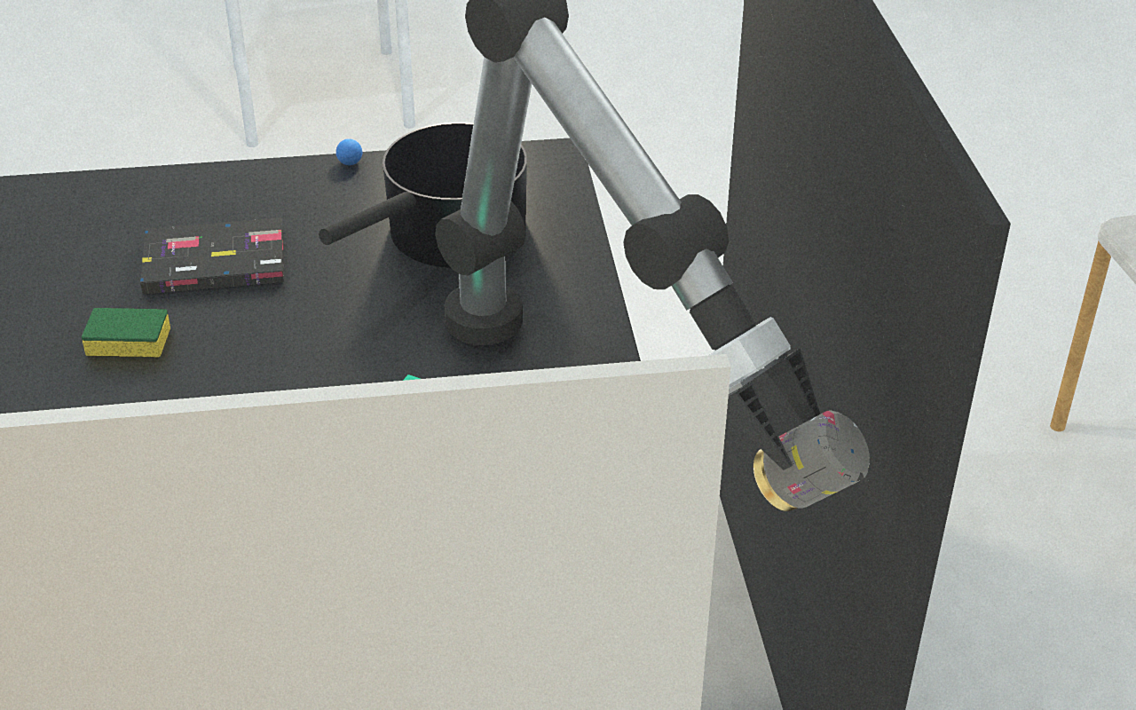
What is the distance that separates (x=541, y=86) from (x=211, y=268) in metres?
0.652

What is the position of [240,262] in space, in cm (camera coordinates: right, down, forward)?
(-44.9, -12.7, 217.1)

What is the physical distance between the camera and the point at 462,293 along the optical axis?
204.7cm

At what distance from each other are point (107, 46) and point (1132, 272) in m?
2.725

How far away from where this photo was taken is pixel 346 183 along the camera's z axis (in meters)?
2.360

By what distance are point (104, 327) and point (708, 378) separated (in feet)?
2.910

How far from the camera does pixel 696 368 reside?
5.027 ft

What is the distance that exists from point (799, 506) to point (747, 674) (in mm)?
904

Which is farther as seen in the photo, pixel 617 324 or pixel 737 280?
pixel 737 280

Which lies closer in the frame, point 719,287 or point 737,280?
point 719,287

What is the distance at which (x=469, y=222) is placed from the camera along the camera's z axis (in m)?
1.960

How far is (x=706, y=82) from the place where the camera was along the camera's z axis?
403.2cm

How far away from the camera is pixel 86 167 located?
3.715 meters

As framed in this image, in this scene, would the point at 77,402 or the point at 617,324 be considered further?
the point at 617,324

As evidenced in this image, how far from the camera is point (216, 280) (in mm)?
2149

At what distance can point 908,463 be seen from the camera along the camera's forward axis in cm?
176.6

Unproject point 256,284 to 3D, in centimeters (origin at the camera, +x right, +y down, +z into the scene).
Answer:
(-42.6, -9.6, 216.3)
